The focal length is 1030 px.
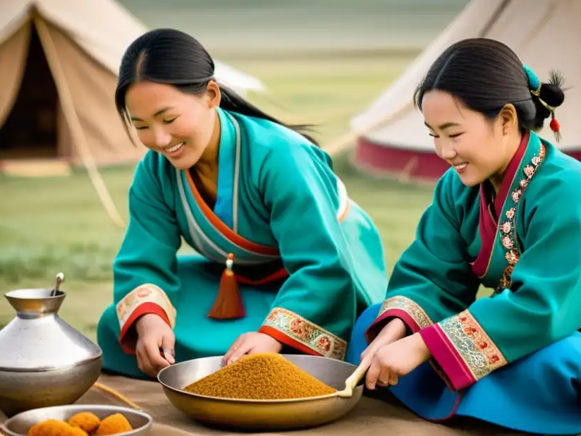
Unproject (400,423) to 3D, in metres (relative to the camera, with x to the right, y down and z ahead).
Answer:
(0.25, 0.47, 2.35)

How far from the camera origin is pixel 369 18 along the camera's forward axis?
2350 centimetres

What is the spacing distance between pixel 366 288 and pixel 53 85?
23.6ft

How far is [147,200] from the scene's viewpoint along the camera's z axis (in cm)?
290

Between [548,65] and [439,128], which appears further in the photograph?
[548,65]

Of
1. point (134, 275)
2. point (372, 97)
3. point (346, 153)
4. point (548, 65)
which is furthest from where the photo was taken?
point (372, 97)

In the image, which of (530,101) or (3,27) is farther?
(3,27)

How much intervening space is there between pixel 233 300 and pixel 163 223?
0.97ft

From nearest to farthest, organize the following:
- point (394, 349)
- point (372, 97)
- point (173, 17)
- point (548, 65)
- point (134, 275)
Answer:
1. point (394, 349)
2. point (134, 275)
3. point (548, 65)
4. point (372, 97)
5. point (173, 17)

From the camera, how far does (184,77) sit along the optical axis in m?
2.58

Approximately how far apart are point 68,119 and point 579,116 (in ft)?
12.2

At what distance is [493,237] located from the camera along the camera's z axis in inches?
94.8

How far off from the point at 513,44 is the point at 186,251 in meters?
2.96

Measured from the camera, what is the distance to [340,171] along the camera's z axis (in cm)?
850

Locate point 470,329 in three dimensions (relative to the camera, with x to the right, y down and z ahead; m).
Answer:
(0.39, 0.24, 2.23)

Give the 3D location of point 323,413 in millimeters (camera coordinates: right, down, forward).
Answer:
(72, 429, 2270)

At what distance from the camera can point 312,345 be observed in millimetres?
2584

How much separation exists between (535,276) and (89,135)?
7070mm

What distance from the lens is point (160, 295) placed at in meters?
2.77

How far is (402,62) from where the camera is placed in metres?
21.2

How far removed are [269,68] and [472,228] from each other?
18765 mm

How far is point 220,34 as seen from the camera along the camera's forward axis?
2245cm
